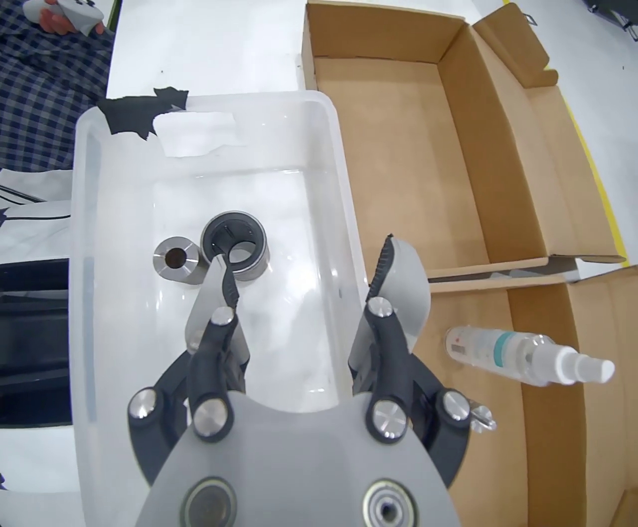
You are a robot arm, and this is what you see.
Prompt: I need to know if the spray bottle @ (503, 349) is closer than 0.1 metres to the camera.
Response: no

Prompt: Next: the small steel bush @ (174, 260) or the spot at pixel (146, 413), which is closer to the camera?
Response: The nearer one is the spot at pixel (146, 413).

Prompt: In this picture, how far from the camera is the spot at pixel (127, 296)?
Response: It's about 23.1 centimetres away.

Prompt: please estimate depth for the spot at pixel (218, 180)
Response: 27.0 centimetres from the camera.

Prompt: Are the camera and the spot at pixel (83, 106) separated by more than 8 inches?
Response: yes

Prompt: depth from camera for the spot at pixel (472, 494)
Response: The depth is 23.3 centimetres.

